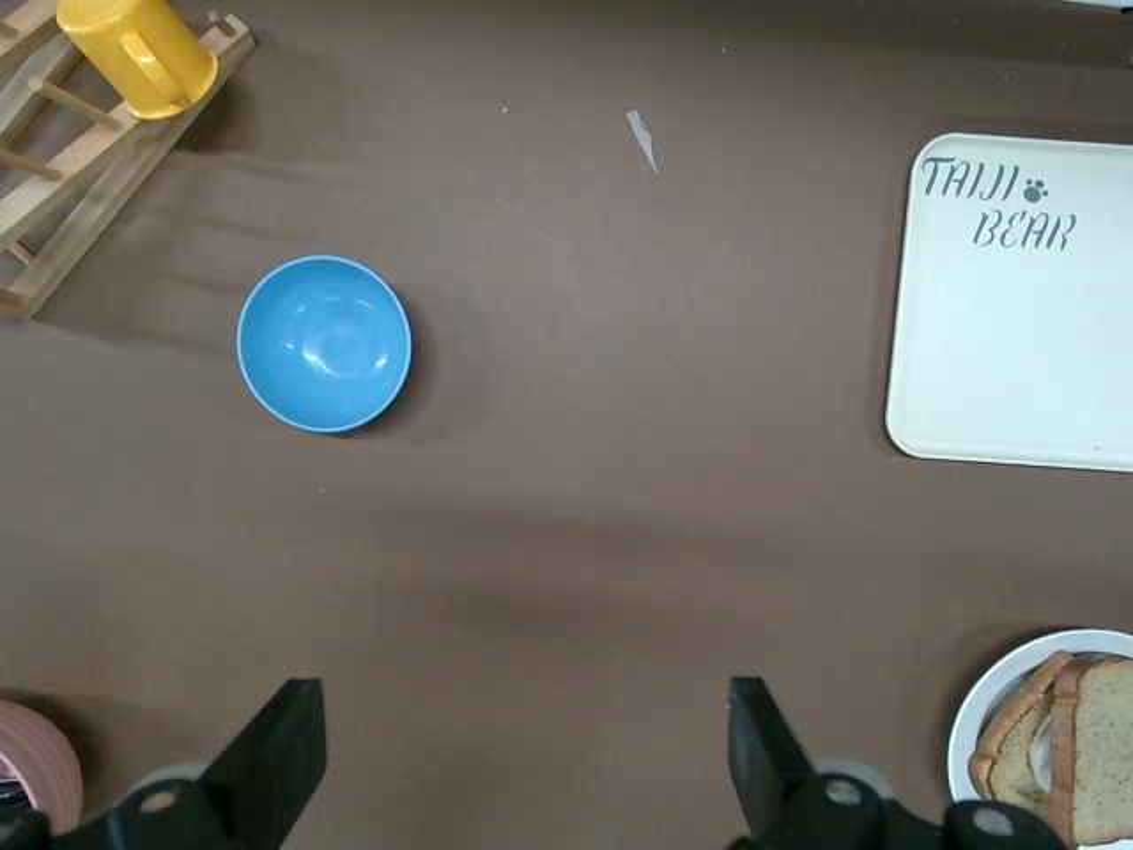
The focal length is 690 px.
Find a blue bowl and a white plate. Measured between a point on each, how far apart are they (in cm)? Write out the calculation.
Blue bowl: at (324, 340), depth ~ 55.7 cm
White plate: at (1017, 664), depth ~ 56.1 cm
Difference across the image ~ 62.8 cm
Depth difference = 56.1 - 55.7 = 0.4 cm
Total distance = sqrt(difference across the image**2 + depth difference**2) = sqrt(62.8**2 + 0.4**2) = 62.8 cm
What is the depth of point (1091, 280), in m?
0.564
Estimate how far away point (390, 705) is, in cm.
59.3
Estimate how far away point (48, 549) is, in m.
0.587
